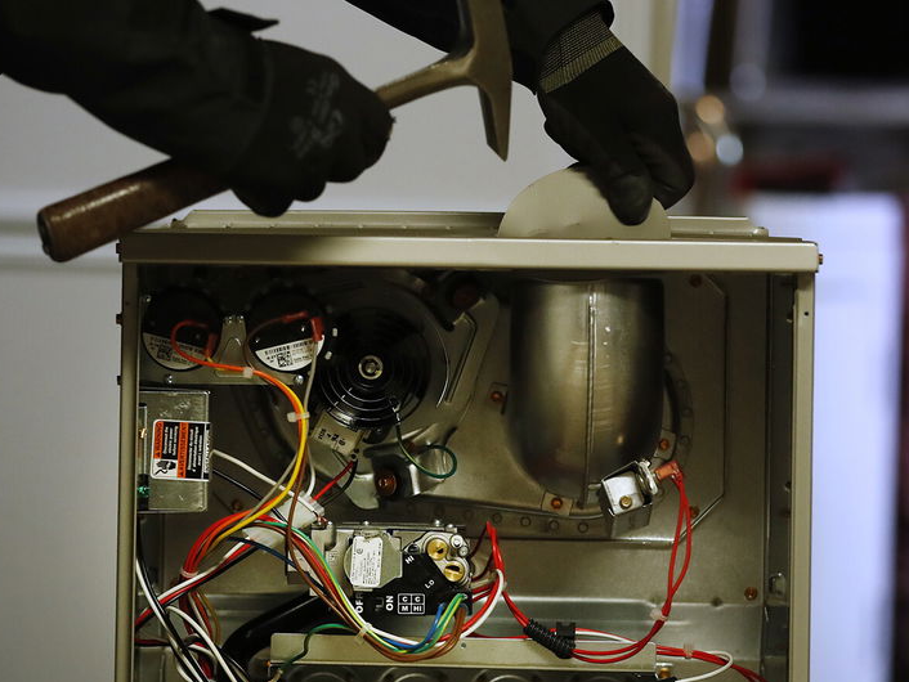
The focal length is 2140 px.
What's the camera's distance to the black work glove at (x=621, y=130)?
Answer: About 1412 mm from the camera.
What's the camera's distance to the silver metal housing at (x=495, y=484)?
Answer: About 1483 mm from the camera.
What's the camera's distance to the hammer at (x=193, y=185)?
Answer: About 1255 mm from the camera.
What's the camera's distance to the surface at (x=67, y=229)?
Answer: About 1232 mm from the camera.
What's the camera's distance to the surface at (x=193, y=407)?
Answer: About 1417 mm from the camera.
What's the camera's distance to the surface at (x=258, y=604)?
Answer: About 1493 mm from the camera.
